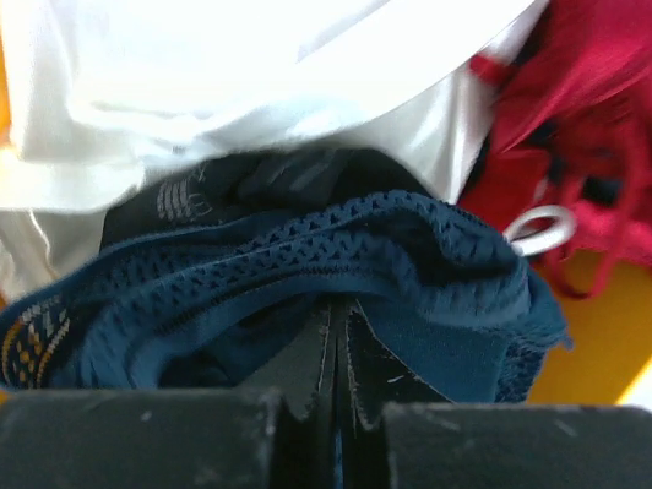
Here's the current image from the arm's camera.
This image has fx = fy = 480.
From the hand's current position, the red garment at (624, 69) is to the right.
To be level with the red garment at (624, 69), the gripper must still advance 2 centimetres.
